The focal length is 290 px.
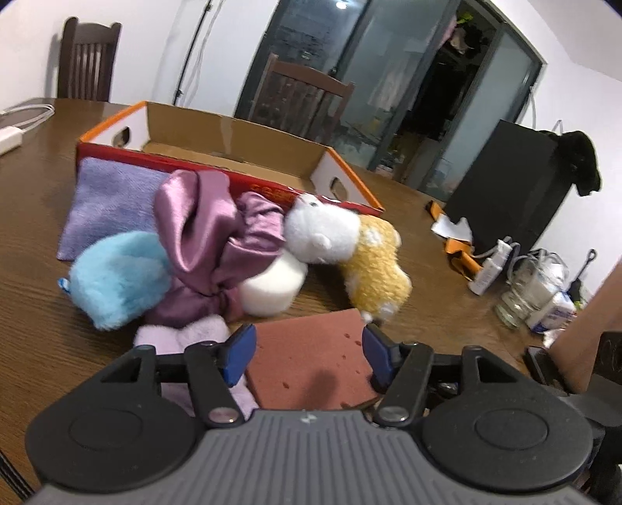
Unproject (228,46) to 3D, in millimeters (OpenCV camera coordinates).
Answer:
(-516, -1357, 1424)

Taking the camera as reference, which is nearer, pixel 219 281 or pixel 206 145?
pixel 219 281

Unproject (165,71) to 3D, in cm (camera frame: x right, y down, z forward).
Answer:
(-93.8, -122.4, 142.5)

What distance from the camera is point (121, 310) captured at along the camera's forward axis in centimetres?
13.6

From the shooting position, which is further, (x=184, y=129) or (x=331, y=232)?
(x=184, y=129)

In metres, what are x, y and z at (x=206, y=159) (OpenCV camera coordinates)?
(-0.162, -0.157, 0.419)

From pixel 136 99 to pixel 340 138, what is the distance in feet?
4.996

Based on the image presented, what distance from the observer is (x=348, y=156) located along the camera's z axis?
2265 mm

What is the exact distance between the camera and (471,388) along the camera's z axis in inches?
2.60

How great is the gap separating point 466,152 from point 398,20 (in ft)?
4.412

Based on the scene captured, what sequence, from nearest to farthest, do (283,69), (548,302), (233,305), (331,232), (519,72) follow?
(233,305) < (331,232) < (548,302) < (283,69) < (519,72)

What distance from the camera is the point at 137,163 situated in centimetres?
21.7

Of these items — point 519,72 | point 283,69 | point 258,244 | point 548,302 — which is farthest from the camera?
point 519,72

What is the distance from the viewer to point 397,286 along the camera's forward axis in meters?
0.252

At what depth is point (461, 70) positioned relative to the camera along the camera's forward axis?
2.399 metres

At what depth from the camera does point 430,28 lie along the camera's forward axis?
1.561 metres

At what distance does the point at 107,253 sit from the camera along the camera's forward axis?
0.154 meters

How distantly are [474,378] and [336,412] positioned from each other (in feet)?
0.144

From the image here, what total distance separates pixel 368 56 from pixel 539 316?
206.5cm

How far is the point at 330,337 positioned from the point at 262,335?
0.149ft

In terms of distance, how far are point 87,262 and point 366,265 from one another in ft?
0.723

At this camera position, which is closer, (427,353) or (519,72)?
(427,353)

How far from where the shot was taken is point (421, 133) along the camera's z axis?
3048mm
